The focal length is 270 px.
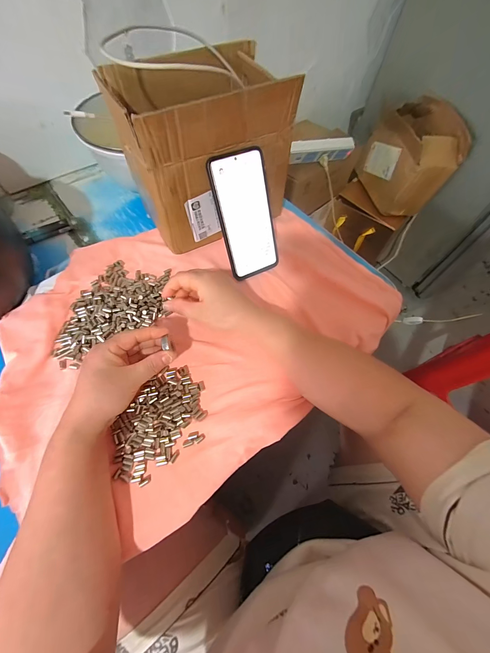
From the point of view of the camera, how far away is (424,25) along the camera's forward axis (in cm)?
72.7

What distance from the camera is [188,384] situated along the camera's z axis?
334mm

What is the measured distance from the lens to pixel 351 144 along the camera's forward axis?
0.65 metres

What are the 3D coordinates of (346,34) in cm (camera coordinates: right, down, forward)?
(26.9, -77.3, 72.2)

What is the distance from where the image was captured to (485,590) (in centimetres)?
17.2

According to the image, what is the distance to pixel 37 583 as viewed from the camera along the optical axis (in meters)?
0.20

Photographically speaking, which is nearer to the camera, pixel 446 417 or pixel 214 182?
pixel 446 417

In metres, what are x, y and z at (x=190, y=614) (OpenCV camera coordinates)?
(-0.067, 0.353, 0.333)

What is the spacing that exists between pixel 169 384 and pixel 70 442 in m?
0.11

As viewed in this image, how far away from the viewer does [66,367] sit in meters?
0.34

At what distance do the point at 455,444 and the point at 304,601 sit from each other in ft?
0.63

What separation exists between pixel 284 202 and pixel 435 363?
2.230 ft

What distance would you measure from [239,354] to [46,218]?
16.65 inches

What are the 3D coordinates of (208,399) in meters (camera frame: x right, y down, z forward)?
(-0.044, 0.089, 0.332)

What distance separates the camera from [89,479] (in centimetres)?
24.4

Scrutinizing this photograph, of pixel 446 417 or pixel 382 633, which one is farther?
pixel 446 417

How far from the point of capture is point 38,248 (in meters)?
0.44

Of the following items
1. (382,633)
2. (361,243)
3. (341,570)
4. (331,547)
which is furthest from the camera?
(361,243)

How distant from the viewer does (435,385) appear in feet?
2.77

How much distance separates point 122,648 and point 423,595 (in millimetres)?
352

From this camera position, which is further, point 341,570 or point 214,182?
point 214,182

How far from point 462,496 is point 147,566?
36.2cm

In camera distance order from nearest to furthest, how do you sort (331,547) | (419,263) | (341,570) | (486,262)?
(341,570) → (331,547) → (419,263) → (486,262)
